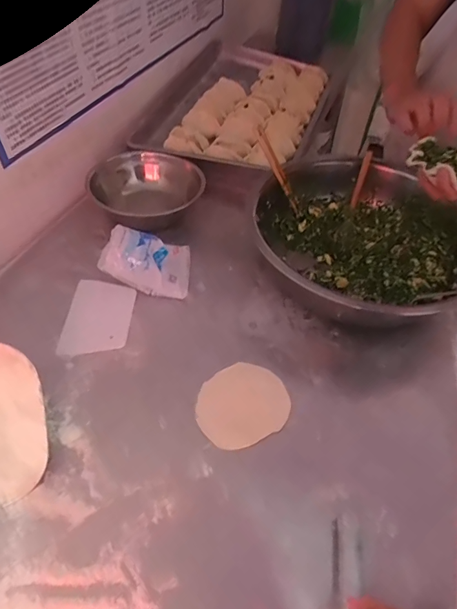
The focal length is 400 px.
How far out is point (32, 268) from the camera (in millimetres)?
691

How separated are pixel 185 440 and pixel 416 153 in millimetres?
530

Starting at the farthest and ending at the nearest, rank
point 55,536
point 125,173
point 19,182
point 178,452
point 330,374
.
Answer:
point 125,173 > point 19,182 > point 330,374 > point 178,452 > point 55,536

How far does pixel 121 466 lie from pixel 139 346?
184 mm

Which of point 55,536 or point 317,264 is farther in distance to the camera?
point 317,264

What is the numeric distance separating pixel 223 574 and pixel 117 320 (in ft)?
1.271

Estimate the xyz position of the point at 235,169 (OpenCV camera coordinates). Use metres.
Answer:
(0.014, -0.280, 0.834)

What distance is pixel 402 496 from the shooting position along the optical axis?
19.79 inches

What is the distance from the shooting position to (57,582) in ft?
1.412

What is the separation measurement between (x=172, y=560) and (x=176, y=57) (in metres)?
1.108

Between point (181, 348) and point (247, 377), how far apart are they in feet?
0.391

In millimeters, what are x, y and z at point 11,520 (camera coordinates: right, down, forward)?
(-257, 255, 475)

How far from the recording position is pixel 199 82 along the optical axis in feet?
3.684

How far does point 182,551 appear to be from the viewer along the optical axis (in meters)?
0.458

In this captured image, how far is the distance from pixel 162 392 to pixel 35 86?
0.563 m

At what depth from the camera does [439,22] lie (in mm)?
759

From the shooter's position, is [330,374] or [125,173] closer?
[330,374]

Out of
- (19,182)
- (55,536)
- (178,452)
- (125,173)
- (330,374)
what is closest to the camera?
(55,536)

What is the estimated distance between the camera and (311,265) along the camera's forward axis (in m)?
0.774

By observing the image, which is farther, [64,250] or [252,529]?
[64,250]

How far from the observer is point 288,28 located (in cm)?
136.0

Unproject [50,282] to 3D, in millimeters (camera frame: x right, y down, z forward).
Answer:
(-301, -38, 678)

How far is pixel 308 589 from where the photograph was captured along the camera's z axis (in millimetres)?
440
